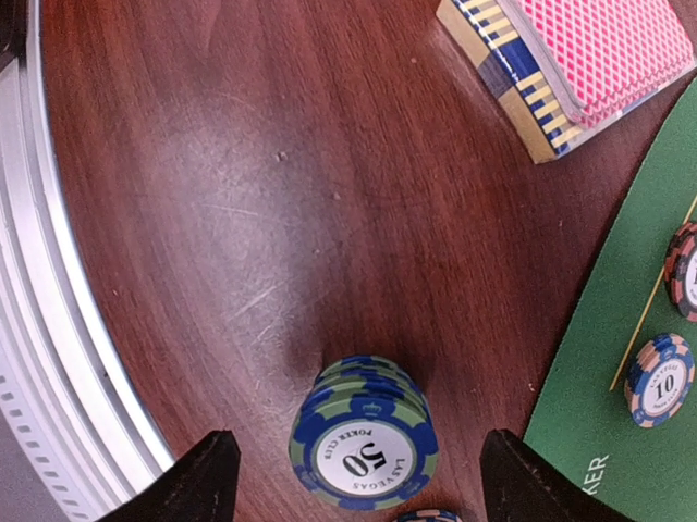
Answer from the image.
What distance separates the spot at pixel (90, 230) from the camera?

About 12.8 cm.

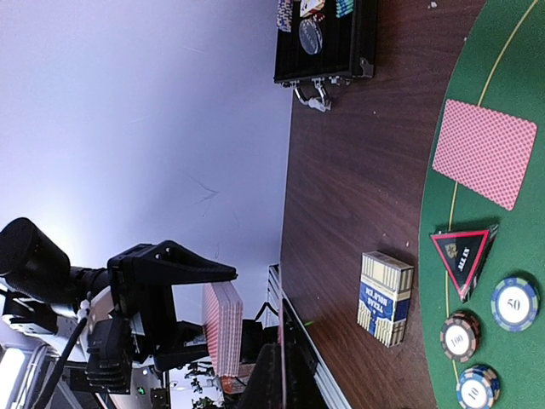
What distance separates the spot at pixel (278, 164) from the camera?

About 64.9 cm.

